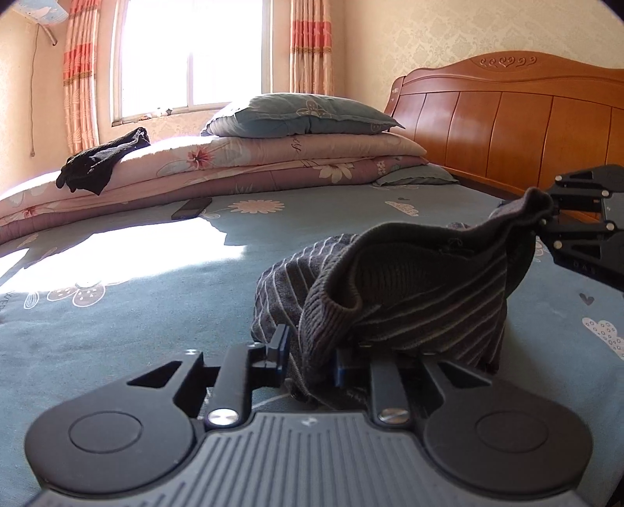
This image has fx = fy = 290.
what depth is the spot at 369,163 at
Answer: around 107.1 centimetres
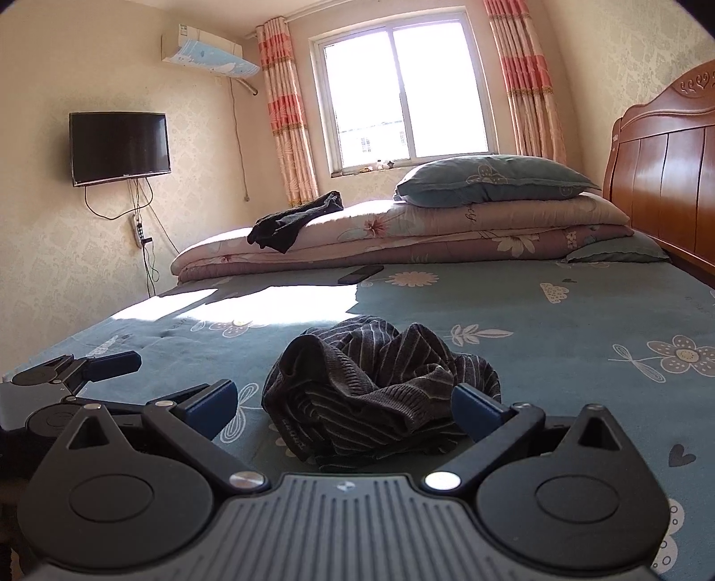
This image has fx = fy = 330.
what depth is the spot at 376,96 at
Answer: around 243.8 centimetres
